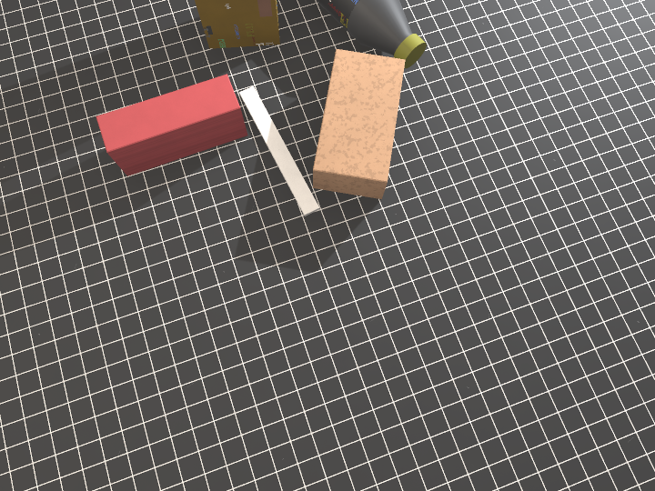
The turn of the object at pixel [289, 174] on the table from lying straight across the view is 63 degrees.
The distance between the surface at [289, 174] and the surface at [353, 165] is 0.07 m.
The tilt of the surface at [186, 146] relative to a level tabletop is 90 degrees.
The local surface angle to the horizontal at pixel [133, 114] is 0 degrees.
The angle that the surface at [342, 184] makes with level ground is 90 degrees.
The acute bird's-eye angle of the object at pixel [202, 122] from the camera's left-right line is 22 degrees.
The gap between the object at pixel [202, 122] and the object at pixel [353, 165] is 0.07 m.
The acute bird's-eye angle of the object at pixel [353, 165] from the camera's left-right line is 80 degrees.
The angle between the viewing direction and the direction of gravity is 16 degrees.
